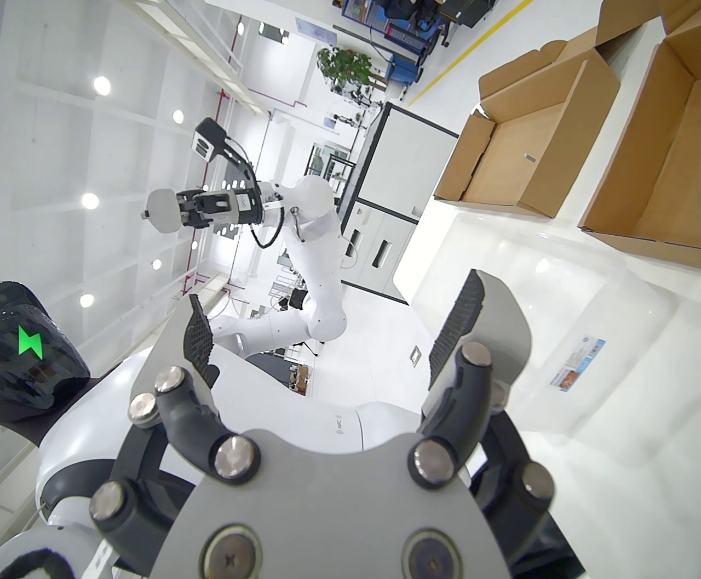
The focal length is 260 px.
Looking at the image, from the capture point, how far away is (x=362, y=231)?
1076mm

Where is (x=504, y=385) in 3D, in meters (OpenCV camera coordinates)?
(0.050, 0.031, 0.076)

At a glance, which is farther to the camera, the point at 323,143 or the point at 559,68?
the point at 323,143

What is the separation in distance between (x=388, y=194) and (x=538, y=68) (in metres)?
0.60

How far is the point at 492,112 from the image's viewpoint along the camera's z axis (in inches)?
22.65

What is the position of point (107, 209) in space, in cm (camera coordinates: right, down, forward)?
(-323.0, -101.3, 356.8)

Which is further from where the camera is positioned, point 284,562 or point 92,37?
point 92,37

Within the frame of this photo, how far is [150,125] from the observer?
370.4 cm

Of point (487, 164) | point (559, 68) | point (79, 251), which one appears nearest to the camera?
point (559, 68)

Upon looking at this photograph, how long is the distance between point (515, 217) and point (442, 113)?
3.12 meters

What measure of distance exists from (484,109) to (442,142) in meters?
0.47

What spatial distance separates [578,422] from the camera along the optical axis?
262 mm

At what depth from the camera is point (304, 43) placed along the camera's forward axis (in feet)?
15.55

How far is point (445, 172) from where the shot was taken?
0.65 m

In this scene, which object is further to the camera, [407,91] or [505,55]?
[407,91]

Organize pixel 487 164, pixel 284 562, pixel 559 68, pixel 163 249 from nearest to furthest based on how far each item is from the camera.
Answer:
pixel 284 562 → pixel 559 68 → pixel 487 164 → pixel 163 249

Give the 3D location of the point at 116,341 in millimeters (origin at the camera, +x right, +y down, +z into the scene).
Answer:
(-3901, 1055, 4528)

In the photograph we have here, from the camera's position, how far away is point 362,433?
42.3 centimetres

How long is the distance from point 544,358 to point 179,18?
4663 mm

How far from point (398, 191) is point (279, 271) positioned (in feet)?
16.92

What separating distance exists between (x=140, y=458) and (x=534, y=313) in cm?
44.2

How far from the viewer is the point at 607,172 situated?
24.5cm

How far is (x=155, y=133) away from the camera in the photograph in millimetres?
3850
